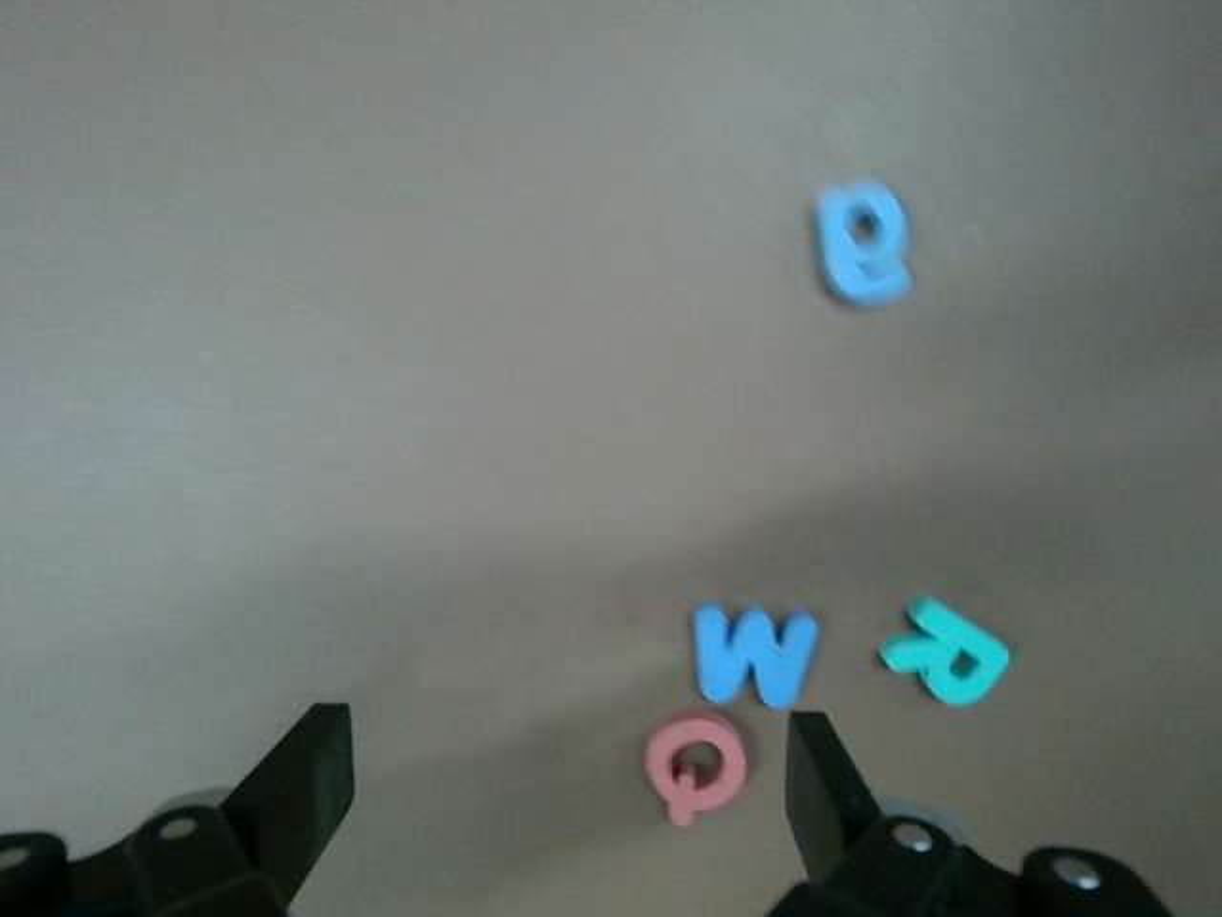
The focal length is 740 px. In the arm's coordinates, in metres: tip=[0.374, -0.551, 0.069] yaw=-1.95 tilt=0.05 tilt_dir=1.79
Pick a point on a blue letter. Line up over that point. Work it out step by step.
Blue letter: pixel (728, 654)
Where the gripper would land: (596, 626)
Error right in the image: about 0.043 m
Error up in the image: about -0.006 m
Image right, in the arm's axes = (cos(yaw), sin(yaw)) = (cos(-1.95), sin(-1.95)) = (-0.370, -0.929)
Image up, in the arm's axes = (-sin(yaw), cos(yaw)) = (0.929, -0.370)
Move = error right * image right + error up * image up = 0.043 * (-0.370, -0.929) + (-0.006) * (0.929, -0.370) = (-0.021, -0.038) m
New position = tip + move = (0.374, -0.551) + (-0.021, -0.038) = (0.353, -0.589) m
Length of the move = sqrt((-0.021)^2 + (-0.038)^2) = 0.043 m
Already lined up (within 0.02 m)? 0.043 >= 0.02, so no
